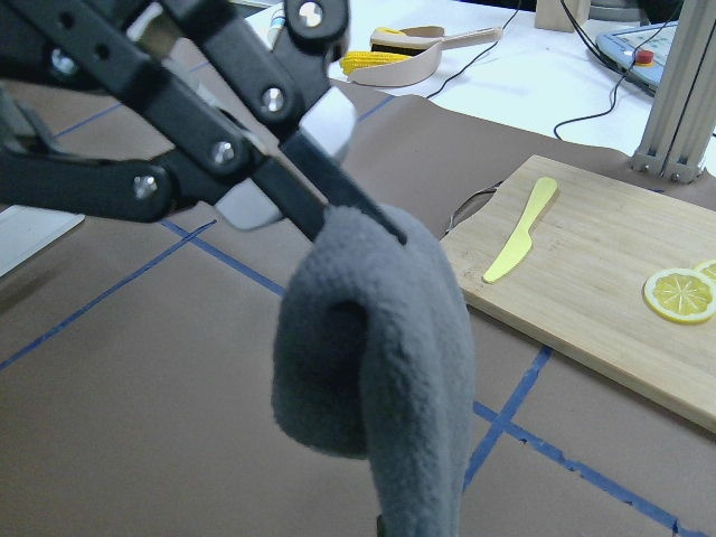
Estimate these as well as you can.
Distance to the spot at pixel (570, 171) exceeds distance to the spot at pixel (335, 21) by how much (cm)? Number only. 46.6
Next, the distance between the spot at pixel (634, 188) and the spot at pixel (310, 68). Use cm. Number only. 52.9
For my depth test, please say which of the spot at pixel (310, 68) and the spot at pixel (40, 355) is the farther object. spot at pixel (40, 355)
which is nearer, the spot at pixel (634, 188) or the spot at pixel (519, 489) spot at pixel (519, 489)
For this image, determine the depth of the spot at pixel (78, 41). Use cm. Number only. 11.3
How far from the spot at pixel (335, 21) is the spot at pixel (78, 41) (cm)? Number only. 5.7
